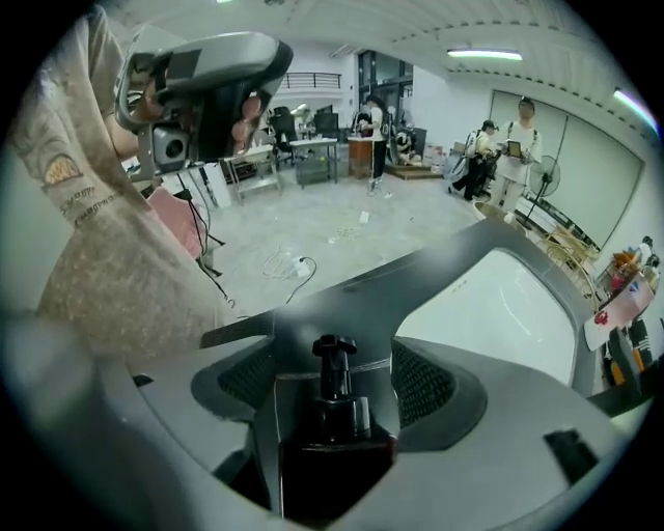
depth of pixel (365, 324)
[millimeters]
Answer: 182 mm.
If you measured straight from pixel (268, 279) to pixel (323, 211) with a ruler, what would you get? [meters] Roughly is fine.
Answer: 1.18 m.
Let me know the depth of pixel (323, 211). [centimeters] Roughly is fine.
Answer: 198 cm.
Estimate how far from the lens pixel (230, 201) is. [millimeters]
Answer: 2420 mm.
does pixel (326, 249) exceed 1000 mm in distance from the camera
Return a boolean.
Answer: True
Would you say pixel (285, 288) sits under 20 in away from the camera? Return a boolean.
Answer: False
